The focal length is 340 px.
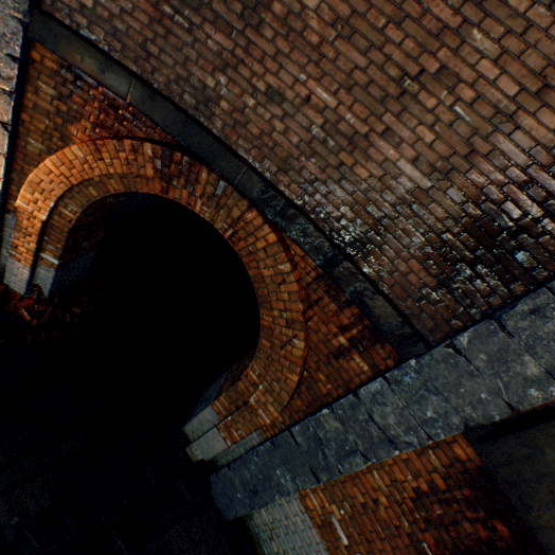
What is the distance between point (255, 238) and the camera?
3658 millimetres

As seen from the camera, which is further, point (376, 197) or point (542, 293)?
point (376, 197)

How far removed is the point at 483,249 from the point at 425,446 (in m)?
1.98

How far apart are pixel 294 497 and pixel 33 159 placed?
216 inches

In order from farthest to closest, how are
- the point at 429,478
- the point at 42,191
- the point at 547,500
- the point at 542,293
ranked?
1. the point at 42,191
2. the point at 429,478
3. the point at 547,500
4. the point at 542,293

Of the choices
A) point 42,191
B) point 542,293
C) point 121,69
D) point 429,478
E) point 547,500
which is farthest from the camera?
point 42,191

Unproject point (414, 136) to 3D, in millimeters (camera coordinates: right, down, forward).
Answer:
(1112, -1164, 2764)

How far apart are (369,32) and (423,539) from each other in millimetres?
4654

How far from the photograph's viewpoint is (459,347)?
294cm

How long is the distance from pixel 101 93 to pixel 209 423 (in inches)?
193

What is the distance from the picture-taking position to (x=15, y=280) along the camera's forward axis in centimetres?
524

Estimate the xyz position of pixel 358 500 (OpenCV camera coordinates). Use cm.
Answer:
(90, 249, 409)

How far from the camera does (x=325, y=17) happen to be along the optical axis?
8.54ft

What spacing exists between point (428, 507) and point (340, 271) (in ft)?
8.00

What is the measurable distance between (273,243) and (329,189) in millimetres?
800

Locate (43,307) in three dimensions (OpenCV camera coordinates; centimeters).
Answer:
(-406, 51, 569)

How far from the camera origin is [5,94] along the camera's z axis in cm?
325

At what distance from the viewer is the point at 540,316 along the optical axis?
2.57 meters

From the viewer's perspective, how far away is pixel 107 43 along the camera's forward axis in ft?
10.0

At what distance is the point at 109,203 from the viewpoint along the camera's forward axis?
16.0 ft

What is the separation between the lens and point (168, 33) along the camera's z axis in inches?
115

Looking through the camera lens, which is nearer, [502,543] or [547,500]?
[547,500]
